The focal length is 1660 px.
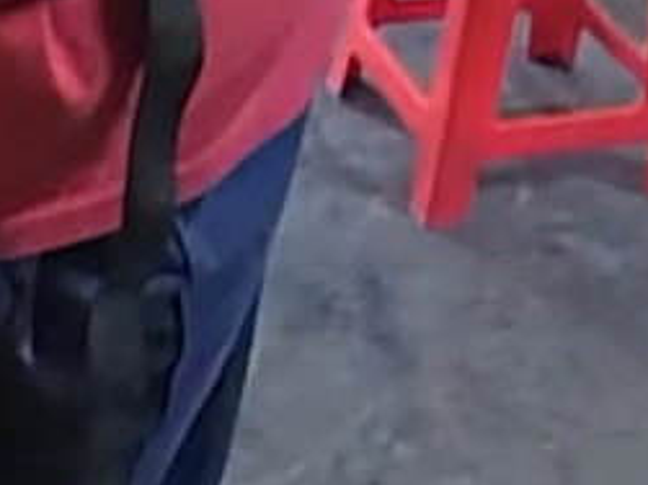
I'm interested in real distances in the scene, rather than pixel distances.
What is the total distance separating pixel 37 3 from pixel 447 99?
1.336 metres

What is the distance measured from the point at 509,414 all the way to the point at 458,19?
42.5cm

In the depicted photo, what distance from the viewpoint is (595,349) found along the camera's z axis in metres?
1.768

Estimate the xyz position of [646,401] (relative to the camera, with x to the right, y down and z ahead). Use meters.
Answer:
(0.320, 0.157, 1.718)

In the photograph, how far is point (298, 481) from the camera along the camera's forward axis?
155.0 centimetres

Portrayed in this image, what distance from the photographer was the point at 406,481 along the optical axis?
1573 millimetres

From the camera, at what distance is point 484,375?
1710 mm

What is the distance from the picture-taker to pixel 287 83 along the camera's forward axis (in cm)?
61.7

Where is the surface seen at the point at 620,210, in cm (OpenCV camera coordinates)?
(33.4, -3.8, 192.5)

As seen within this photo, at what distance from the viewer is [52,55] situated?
0.502m

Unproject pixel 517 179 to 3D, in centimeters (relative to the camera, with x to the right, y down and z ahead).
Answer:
(21.9, -7.3, 192.2)

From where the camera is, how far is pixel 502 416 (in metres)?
1.654

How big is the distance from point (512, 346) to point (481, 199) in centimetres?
21.8

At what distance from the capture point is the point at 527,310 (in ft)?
5.938

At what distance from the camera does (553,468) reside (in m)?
1.601

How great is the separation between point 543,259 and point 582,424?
272 mm

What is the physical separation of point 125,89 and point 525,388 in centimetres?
121.6
